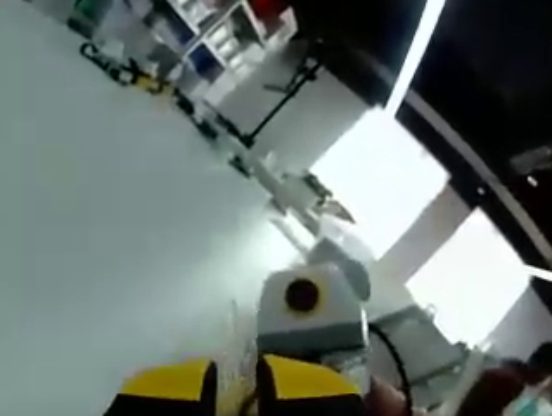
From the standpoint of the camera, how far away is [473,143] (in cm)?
481.1

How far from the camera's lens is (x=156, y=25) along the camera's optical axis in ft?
10.76

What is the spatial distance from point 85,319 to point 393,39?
4.92m

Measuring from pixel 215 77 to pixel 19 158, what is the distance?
4.58m

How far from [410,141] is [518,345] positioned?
13.353 ft

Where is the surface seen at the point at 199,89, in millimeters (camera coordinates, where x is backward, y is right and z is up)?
(-4384, -945, 1502)

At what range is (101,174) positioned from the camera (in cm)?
39.1

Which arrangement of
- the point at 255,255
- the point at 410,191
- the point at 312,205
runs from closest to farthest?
the point at 255,255
the point at 312,205
the point at 410,191

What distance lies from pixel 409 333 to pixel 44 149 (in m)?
0.99

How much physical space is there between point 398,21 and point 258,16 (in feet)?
6.06

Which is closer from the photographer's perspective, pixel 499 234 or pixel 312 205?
pixel 312 205

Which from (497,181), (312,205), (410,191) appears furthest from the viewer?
(410,191)

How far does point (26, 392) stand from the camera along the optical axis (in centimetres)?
12.5

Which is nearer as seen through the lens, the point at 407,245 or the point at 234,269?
the point at 234,269

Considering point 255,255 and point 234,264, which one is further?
point 255,255

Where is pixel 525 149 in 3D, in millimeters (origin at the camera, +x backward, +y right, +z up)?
(-3826, 3201, 701)

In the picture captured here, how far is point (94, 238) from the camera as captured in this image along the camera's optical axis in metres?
0.28

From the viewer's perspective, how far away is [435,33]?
3555 mm

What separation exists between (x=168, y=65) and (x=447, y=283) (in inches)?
199.95

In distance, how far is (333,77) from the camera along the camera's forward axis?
5.75m

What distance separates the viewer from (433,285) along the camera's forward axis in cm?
541.5

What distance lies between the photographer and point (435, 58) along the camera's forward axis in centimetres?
397.0

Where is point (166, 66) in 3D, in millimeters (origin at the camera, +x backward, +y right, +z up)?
(-3253, -1039, 1375)
